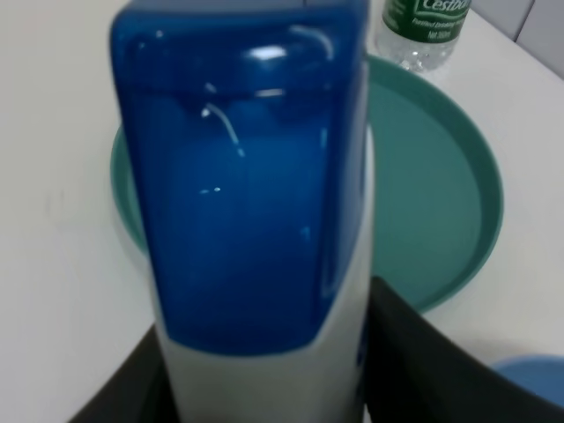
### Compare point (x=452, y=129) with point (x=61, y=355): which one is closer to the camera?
That's point (x=61, y=355).

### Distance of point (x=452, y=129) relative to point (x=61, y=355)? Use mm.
Just about 260 millimeters.

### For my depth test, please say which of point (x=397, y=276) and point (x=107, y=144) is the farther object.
It would be point (x=107, y=144).

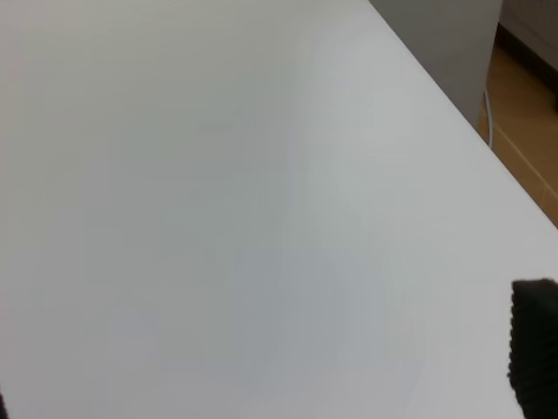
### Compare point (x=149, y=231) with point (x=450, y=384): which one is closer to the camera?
That's point (x=450, y=384).

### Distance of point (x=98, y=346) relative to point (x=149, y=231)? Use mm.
Just about 70 millimeters.

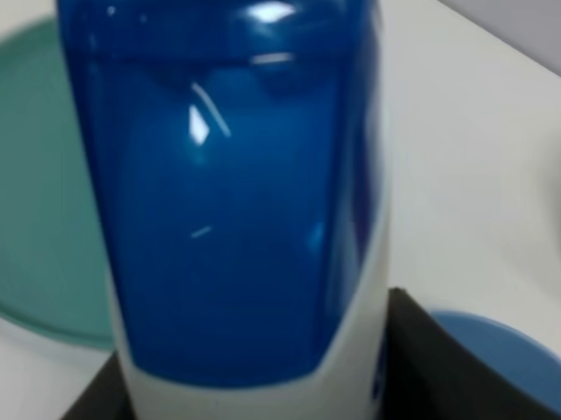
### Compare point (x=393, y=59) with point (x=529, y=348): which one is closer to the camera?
That's point (x=529, y=348).

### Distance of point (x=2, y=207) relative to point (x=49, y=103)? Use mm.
Just about 73 millimeters.

